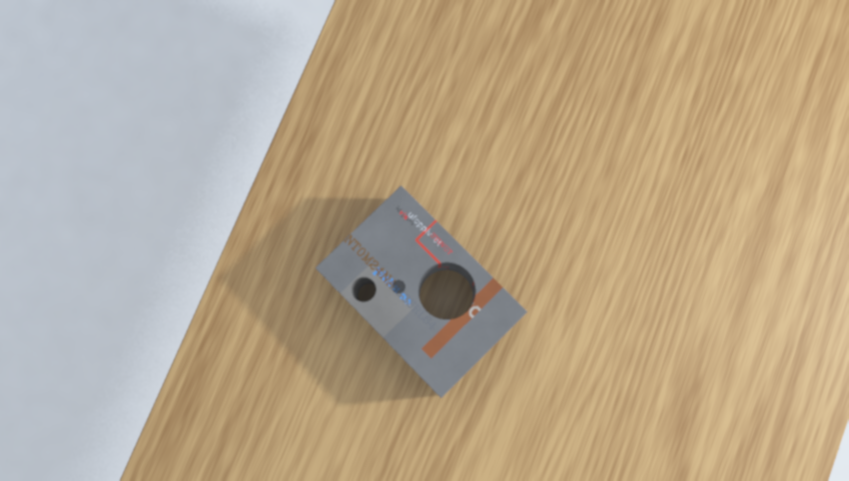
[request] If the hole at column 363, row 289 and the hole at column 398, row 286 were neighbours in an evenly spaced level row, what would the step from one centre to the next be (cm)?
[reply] 2.7 cm.
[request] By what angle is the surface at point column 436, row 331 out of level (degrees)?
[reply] 0°.
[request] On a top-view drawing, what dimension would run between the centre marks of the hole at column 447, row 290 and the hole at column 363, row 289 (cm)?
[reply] 6.5 cm.
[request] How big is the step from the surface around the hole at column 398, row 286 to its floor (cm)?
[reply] 0.6 cm.
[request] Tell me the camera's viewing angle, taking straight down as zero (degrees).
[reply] 9°.
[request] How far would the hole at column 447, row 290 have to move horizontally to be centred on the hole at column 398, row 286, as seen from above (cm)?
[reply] 3.8 cm.
